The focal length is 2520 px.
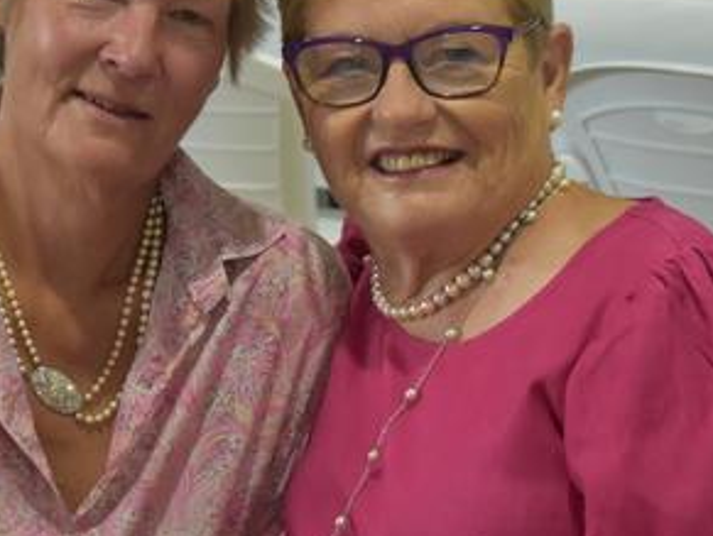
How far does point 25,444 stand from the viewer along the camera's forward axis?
5.87ft

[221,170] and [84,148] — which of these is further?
[221,170]

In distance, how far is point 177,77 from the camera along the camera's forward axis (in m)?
1.80

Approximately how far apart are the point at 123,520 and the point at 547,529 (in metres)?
0.34

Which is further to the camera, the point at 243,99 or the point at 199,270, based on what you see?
the point at 243,99

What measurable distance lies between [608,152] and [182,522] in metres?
1.17

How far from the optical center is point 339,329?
1.90 metres

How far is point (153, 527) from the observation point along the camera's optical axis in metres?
1.86

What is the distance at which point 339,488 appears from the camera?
5.90ft

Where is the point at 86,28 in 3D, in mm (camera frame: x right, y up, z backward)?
(-192, 171, -1791)

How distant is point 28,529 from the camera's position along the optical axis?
1.81 metres

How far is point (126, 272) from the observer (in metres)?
1.90

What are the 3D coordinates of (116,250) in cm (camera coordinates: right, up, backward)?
(-18, 1, -189)

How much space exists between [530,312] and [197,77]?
30 cm

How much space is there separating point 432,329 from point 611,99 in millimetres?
1079

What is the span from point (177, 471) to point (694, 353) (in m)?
0.43

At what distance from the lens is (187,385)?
1849 mm

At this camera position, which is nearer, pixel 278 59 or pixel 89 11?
pixel 89 11

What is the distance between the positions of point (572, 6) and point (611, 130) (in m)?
0.47

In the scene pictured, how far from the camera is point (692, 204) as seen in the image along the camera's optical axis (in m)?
2.86

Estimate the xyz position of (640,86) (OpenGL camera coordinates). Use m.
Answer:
(0.31, 0.20, -2.77)
